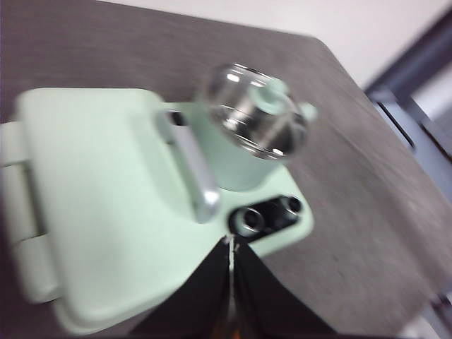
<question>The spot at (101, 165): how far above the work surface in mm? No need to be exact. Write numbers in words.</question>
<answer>eighty-nine millimetres</answer>
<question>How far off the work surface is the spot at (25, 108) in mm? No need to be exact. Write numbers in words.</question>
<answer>eighty-seven millimetres</answer>
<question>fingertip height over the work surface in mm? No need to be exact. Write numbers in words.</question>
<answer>two hundred seventy-nine millimetres</answer>
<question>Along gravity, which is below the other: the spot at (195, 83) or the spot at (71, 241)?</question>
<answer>the spot at (195, 83)</answer>
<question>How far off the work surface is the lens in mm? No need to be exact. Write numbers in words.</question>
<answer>three hundred eighty-one millimetres</answer>
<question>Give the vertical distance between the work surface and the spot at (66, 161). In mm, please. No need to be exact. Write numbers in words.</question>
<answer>eighty-eight millimetres</answer>
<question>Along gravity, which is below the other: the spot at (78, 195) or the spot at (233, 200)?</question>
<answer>the spot at (233, 200)</answer>
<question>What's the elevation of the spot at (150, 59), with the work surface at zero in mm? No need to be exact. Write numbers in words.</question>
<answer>zero millimetres</answer>
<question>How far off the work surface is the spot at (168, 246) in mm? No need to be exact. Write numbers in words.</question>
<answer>eighty-nine millimetres</answer>
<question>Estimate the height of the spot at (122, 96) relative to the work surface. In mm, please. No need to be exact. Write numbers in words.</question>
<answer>eighty-eight millimetres</answer>
